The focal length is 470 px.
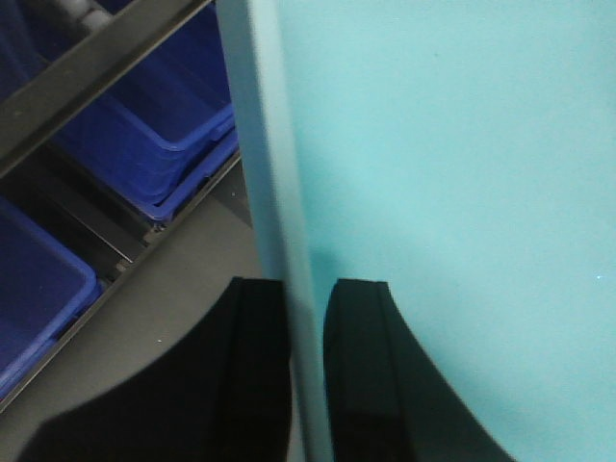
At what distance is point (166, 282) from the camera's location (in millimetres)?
1114

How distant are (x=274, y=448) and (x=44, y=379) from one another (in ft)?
3.66

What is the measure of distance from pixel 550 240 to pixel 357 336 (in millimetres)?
128

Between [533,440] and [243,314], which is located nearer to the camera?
[243,314]

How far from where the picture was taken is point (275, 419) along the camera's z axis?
7.4 centimetres

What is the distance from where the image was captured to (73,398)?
98.2 cm

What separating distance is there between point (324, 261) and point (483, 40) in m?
0.11

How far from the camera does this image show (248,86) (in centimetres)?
11.9

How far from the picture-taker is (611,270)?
185 mm

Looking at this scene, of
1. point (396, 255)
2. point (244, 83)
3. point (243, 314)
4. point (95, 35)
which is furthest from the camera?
point (95, 35)

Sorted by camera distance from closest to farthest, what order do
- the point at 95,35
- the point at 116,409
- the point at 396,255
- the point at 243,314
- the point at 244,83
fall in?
the point at 116,409, the point at 243,314, the point at 244,83, the point at 396,255, the point at 95,35

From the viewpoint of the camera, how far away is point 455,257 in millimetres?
173

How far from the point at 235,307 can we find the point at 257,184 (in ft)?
0.13

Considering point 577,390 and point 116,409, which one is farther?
point 577,390

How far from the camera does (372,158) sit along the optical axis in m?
0.17

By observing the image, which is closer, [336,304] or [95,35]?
[336,304]

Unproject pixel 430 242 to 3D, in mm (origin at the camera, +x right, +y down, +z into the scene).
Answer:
(49, 12, 172)

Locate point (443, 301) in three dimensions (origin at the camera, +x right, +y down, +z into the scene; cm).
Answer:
(5.3, 3.3, 17.1)

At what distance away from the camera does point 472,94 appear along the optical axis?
7.15 inches

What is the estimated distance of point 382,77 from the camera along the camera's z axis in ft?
0.56

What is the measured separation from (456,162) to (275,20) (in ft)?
0.32

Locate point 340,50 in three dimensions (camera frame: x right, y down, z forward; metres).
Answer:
(0.015, -0.055, 0.165)

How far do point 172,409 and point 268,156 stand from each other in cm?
6.2
